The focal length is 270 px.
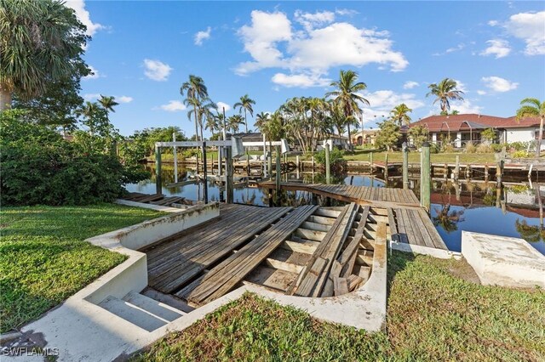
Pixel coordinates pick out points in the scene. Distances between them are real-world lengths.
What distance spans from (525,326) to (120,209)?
7.31 metres

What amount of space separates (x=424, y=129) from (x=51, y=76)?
32109 mm

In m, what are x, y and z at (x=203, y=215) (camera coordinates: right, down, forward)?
(-1.64, 0.83, 6.55)

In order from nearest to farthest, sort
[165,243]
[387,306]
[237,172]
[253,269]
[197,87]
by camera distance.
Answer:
[387,306] → [253,269] → [165,243] → [237,172] → [197,87]

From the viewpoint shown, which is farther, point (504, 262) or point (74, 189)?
point (74, 189)

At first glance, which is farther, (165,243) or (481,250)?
(165,243)

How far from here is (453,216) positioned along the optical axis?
10953 millimetres

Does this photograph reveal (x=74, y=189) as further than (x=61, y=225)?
Yes

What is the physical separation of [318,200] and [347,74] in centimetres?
2507

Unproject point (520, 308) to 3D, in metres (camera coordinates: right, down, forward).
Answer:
(2.27, 1.16, 2.49)

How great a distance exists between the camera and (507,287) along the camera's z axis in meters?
2.90

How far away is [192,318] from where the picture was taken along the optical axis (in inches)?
90.7

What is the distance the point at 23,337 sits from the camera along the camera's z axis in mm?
2039

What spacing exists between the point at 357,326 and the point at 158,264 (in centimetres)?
319

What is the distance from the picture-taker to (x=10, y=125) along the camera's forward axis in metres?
7.87

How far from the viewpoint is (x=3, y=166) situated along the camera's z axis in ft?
21.5

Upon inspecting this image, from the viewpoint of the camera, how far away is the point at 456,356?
193 centimetres

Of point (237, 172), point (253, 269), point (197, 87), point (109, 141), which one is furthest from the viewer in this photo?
point (197, 87)

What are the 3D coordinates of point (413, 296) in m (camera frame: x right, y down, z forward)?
(1.43, 1.17, 2.76)

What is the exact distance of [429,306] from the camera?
2568mm

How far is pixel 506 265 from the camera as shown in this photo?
116 inches

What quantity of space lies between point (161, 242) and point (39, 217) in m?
2.36

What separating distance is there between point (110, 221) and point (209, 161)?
28873mm
